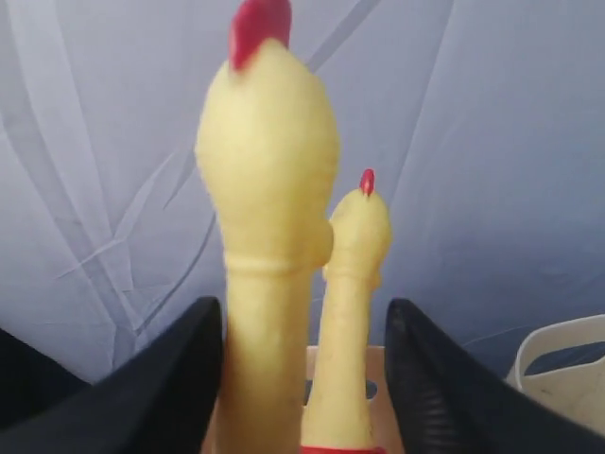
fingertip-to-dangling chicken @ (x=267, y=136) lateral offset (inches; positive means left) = +0.4
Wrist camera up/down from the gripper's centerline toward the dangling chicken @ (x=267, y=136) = up
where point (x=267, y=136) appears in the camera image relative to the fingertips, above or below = above
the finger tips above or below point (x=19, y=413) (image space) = above
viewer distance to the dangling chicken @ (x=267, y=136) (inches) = 4.0
